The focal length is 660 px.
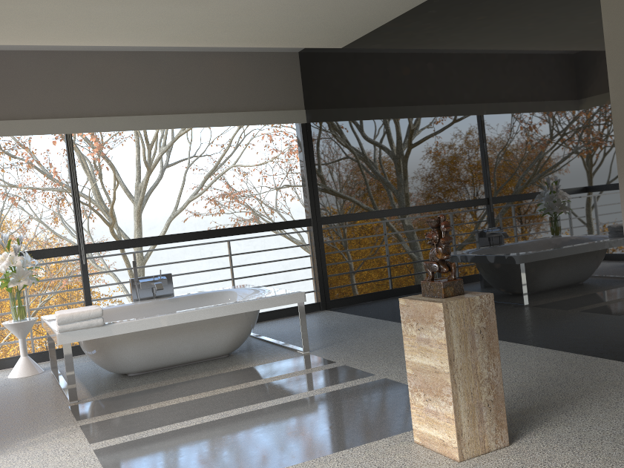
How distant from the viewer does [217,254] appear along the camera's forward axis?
8.80 m

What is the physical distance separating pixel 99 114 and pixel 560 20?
435cm

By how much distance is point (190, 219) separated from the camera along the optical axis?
865cm

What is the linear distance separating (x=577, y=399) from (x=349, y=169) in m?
3.78

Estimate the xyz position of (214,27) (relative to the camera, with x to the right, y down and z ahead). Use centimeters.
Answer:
(-82, -174, 550)

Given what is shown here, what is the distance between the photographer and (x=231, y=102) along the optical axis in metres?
7.17

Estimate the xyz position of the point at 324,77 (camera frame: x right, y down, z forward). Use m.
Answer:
(0.13, -1.69, 7.09)

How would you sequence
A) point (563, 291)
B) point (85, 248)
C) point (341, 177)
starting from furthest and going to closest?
1. point (341, 177)
2. point (85, 248)
3. point (563, 291)

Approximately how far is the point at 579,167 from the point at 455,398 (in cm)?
214

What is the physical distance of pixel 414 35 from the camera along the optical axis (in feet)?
18.6

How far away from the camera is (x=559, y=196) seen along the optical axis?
14.7 ft

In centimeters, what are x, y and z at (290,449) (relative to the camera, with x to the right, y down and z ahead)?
(-11, 106, 324)

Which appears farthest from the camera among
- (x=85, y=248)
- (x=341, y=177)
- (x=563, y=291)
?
(x=341, y=177)

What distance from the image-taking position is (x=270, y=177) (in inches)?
373

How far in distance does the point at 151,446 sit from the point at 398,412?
1351mm

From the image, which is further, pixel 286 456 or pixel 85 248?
pixel 85 248

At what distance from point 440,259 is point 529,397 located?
1.19m

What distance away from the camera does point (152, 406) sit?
4.29 m

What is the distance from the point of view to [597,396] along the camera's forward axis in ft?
11.7

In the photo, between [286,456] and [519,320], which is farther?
[519,320]

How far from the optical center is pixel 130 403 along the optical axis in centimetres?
441

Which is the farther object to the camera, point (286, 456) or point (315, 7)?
point (315, 7)

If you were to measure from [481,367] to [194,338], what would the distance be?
289 cm
